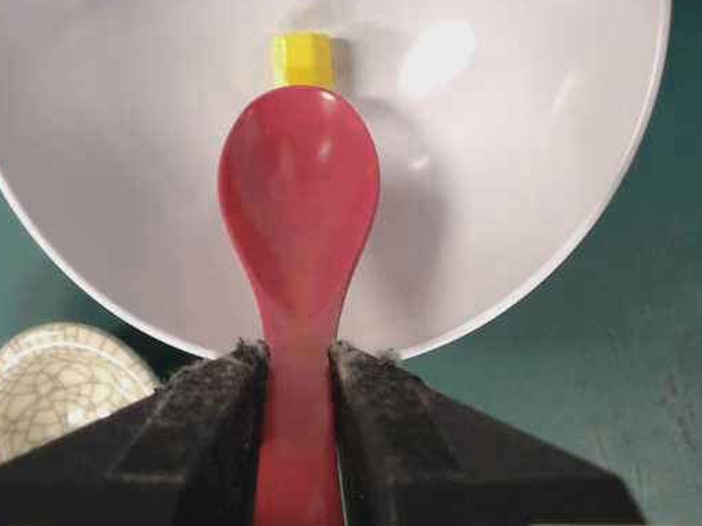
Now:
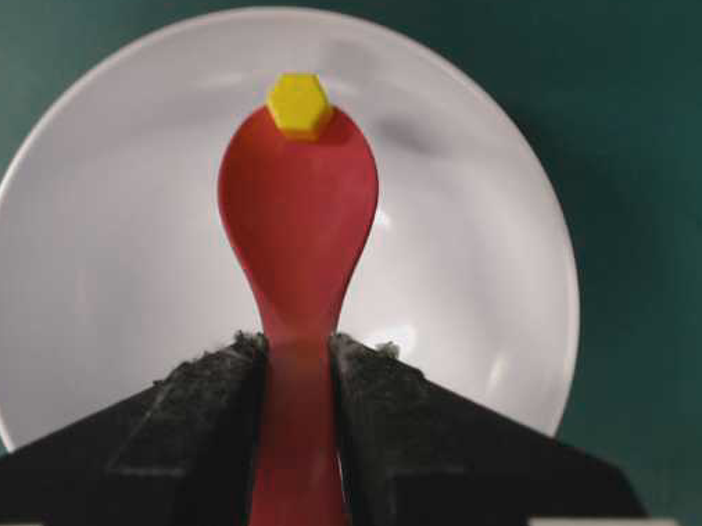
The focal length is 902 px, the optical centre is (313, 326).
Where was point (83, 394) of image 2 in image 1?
[97, 100]
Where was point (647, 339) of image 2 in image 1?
out of view
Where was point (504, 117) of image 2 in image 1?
out of view
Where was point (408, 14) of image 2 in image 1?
out of view
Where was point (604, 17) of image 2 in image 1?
out of view
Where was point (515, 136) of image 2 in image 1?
out of view
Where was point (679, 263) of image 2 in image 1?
out of view
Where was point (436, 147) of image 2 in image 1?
out of view
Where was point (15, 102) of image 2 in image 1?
out of view
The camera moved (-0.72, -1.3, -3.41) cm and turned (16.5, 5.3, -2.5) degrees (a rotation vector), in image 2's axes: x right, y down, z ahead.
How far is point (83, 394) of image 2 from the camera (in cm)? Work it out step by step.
Same point in image 1: (97, 100)
Lens distortion: small
With the camera's turn undone = (97, 100) rotated by (-16.5, -5.3, 2.5) degrees = (19, 351)
Shift in x = 19 - 83 = -64 px
Pixels from centre = 19 - 313 = -294 px
Depth = (focal length * move right - pixels from centre * move ahead) / shift = (902 * (-0.72) - (-294) * (-3.41)) / (-64) = (-649.44 - 1002.54) / (-64) = -1651.98 / (-64) = 25.8 cm
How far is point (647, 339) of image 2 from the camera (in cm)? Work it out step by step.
Same point in image 1: out of view, so can't triangulate
Depth by eye: about 27.5 cm
